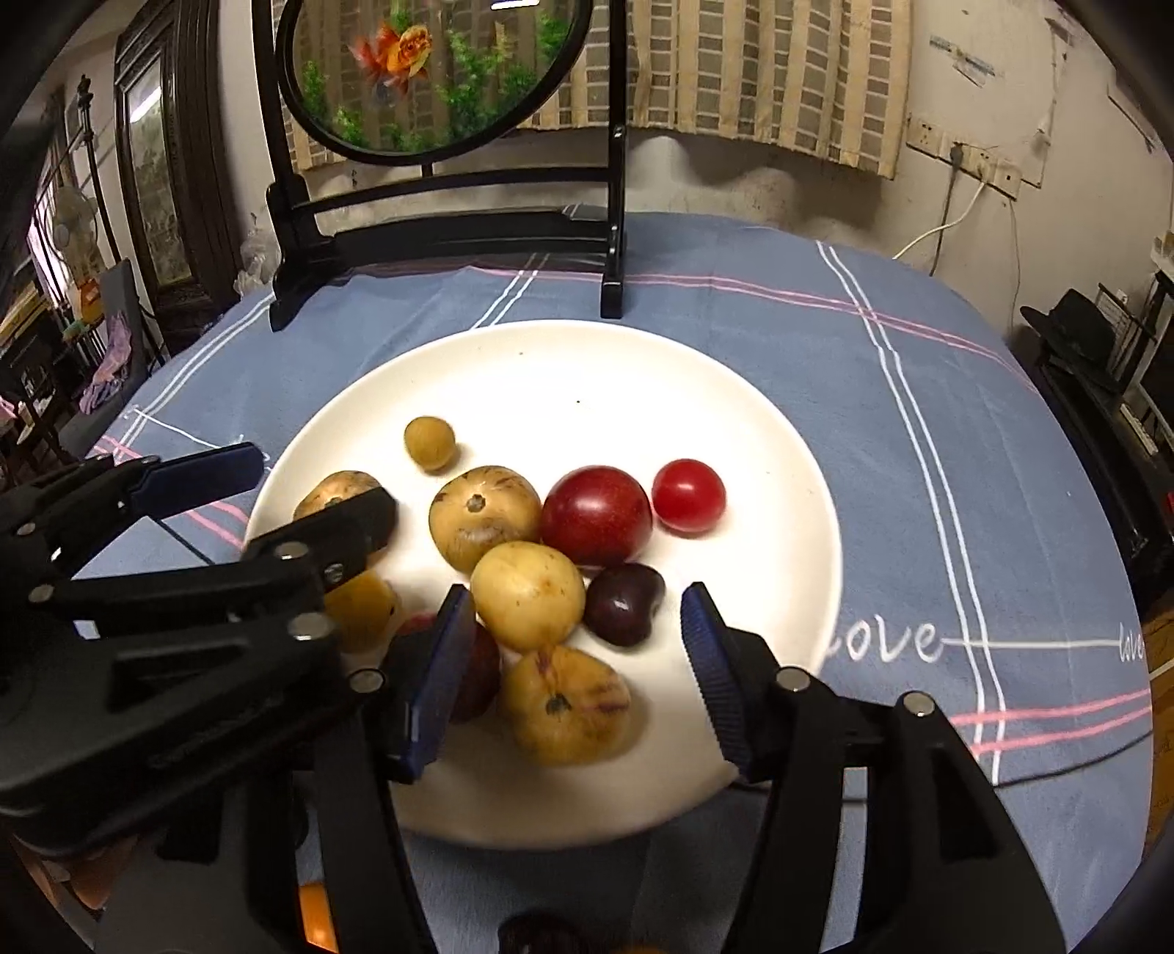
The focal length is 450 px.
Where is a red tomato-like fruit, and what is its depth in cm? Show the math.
Location: (687, 488)
Edges: (688, 459), (688, 533)
Size in pixels = 533 - 459 = 74 px
True size ≈ 3.1 cm
Depth = focal length × true size / size in pixels = 450 × 3.1 / 74 = 18.9 cm
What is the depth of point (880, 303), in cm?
32.6
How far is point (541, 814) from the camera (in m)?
0.105
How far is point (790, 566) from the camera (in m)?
0.163
